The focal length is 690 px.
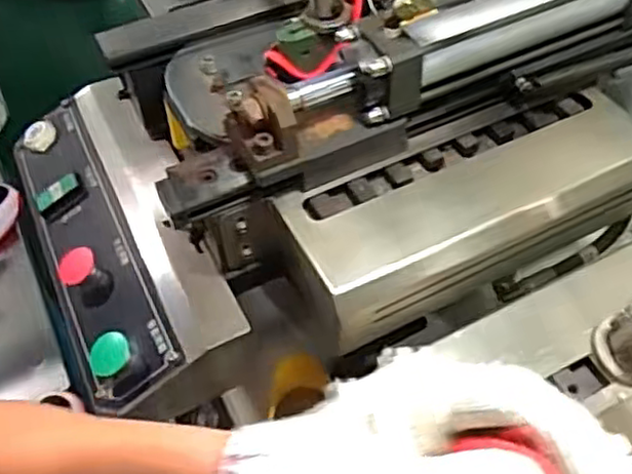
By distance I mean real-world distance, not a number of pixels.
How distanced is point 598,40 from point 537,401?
1.757ft

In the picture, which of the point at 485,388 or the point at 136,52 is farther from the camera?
the point at 136,52

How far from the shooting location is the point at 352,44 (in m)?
0.61

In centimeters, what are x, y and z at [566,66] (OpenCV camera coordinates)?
(24.8, -16.9, 67.0)

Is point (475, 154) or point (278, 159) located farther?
point (475, 154)

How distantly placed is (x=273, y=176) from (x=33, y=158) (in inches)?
15.72

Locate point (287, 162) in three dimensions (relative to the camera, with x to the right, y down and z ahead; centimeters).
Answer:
(-2.4, -6.5, 58.9)

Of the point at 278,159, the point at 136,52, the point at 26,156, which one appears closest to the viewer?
the point at 278,159

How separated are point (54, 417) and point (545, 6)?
0.53 meters

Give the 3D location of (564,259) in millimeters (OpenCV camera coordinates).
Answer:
(283, 24, 792)

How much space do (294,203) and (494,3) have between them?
264 millimetres

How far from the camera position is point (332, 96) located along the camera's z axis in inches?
23.69

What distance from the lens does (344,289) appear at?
0.56 metres

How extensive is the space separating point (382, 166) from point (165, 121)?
0.28m

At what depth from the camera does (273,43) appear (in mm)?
728

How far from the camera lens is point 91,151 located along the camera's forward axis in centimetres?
81.7

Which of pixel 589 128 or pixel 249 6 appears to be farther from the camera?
pixel 249 6

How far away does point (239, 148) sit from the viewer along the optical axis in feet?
1.99

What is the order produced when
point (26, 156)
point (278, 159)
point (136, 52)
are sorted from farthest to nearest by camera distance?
point (26, 156) > point (136, 52) > point (278, 159)

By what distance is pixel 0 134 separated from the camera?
1.19m

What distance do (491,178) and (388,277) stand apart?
0.14 meters

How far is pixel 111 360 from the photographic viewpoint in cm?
64.9

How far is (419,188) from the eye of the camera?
2.066 feet
